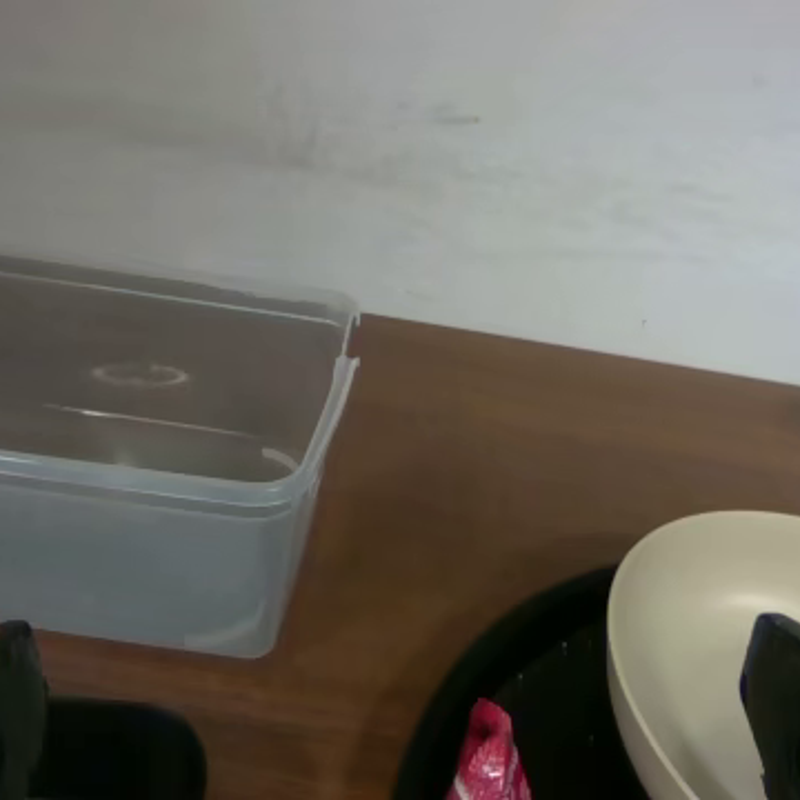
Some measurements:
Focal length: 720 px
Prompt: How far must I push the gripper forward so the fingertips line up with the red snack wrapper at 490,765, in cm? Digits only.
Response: 9

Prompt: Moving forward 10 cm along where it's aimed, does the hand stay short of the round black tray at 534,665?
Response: yes

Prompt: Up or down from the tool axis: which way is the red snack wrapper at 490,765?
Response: down

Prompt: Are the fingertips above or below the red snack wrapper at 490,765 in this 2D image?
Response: above

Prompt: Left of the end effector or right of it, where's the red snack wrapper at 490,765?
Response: right

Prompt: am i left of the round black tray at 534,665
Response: yes

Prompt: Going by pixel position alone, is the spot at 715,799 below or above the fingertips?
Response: below

